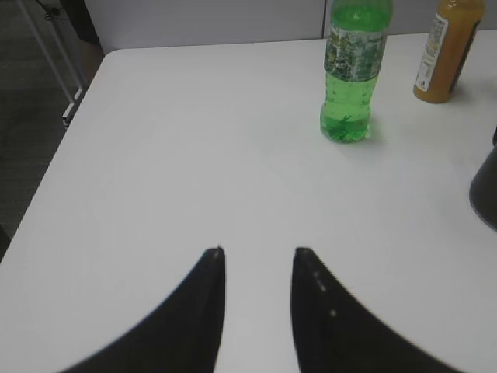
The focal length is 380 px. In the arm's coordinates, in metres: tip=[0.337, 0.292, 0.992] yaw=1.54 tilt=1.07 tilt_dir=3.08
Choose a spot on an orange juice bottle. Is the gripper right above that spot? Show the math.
Orange juice bottle: at (444, 50)
Where the gripper would land: below the picture
Error right in the picture ~ 0.235 m
Error up in the picture ~ 0.363 m
Picture right, in the arm's axes = (cos(yaw), sin(yaw)) = (cos(1.54), sin(1.54)) = (0.031, 1.000)
Picture up, in the arm's axes = (-sin(yaw), cos(yaw)) = (-1.000, 0.031)
Move = error right * picture right + error up * picture up = 0.235 * (0.031, 1.000) + 0.363 * (-1.000, 0.031) = (-0.356, 0.246) m
New position = tip + move = (0.337, 0.292) + (-0.356, 0.246) = (-0.019, 0.538) m
Distance to move = sqrt((-0.356)**2 + 0.246**2) = 0.433 m
Lined up (within 0.02 m)? 0.433 >= 0.02, so no
